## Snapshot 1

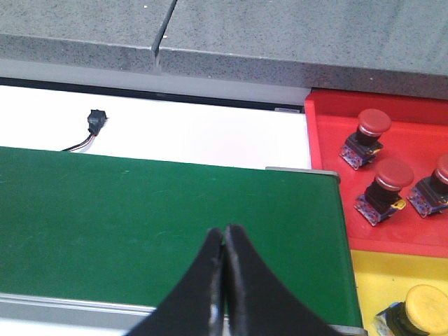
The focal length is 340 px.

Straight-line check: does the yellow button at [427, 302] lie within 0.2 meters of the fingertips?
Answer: No.
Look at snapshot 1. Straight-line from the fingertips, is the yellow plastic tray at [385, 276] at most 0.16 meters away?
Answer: No.
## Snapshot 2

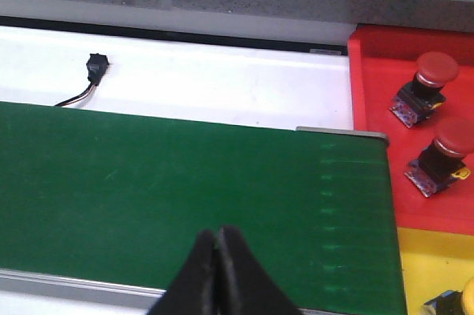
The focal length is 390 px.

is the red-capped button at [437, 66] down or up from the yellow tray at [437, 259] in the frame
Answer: up
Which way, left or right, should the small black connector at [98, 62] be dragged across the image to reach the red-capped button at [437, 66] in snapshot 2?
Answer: right
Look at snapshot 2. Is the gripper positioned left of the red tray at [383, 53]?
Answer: Yes.
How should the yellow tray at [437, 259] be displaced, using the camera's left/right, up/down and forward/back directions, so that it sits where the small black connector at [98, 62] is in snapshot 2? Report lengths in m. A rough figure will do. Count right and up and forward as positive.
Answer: -0.33, 0.20, 0.13
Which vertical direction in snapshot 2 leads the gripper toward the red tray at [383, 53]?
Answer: up
